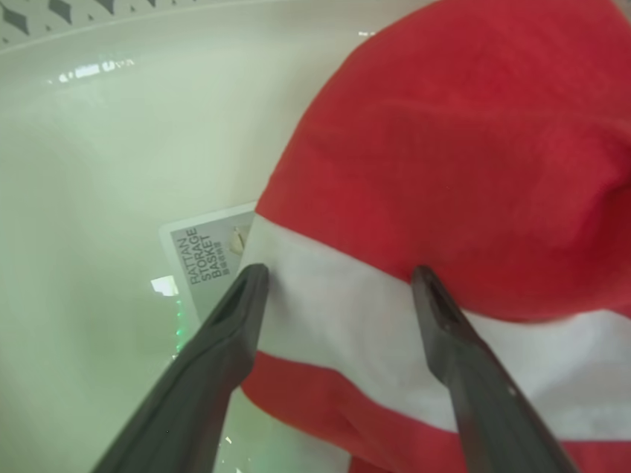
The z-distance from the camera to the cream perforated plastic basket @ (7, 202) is 126 millimetres.
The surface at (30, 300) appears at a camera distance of 129 millimetres.
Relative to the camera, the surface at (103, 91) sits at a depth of 129 millimetres.
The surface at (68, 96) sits 127 millimetres from the camera.
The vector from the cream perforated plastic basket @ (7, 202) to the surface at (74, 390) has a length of 71 millimetres.
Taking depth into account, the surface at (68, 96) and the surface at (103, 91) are 11 millimetres apart.
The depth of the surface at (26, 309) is 129 millimetres.
